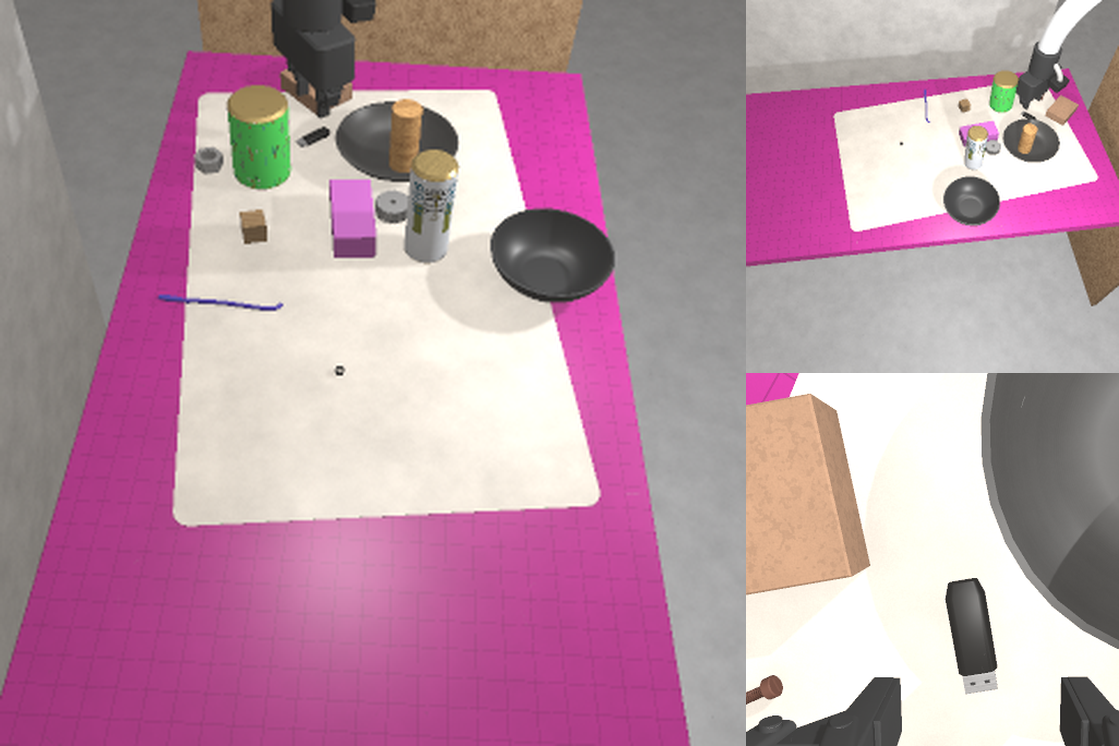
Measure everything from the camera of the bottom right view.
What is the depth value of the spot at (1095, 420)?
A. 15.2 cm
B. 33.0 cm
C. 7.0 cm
A
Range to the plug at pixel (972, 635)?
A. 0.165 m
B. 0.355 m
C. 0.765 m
A
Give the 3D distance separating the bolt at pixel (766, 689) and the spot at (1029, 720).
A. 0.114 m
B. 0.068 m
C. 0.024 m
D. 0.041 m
A
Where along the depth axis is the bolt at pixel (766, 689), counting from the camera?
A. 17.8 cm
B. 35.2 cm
A
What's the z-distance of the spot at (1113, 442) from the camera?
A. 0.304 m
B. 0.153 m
B
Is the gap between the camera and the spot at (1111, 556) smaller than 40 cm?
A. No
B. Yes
B
